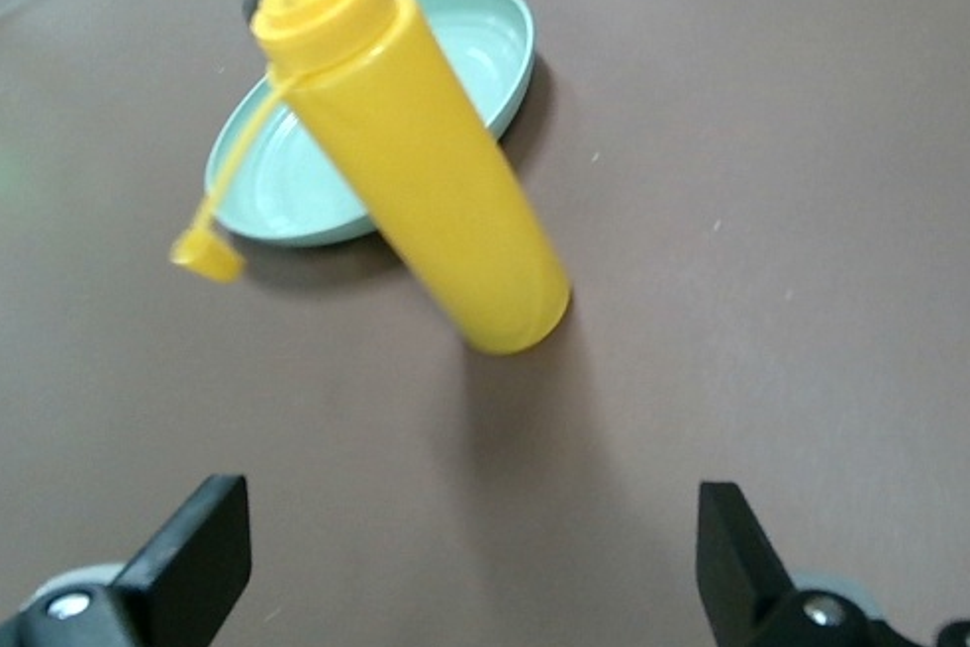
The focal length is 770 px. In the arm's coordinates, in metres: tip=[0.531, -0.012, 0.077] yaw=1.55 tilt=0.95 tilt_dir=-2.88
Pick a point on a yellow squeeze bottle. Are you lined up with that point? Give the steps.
Yellow squeeze bottle: at (361, 72)
Going straight down, the gripper lands at: (599, 614)
Error right in the image ≈ -0.014 m
Error up in the image ≈ 0.096 m
Image right, in the arm's axes = (cos(yaw), sin(yaw)) = (cos(1.55), sin(1.55)) = (0.021, 1.000)
Image up, in the arm's axes = (-sin(yaw), cos(yaw)) = (-1.000, 0.021)
Move = error right × image right + error up × image up = -0.014 × (0.021, 1.000) + 0.096 × (-1.000, 0.021) = (-0.096, -0.012) m
New position = tip + move = (0.531, -0.012) + (-0.096, -0.012) = (0.435, -0.024) m
Distance to move = √((-0.096)² + (-0.012)²) = 0.097 m
Lined up (within 0.02 m)? 0.097 ≥ 0.02, so no
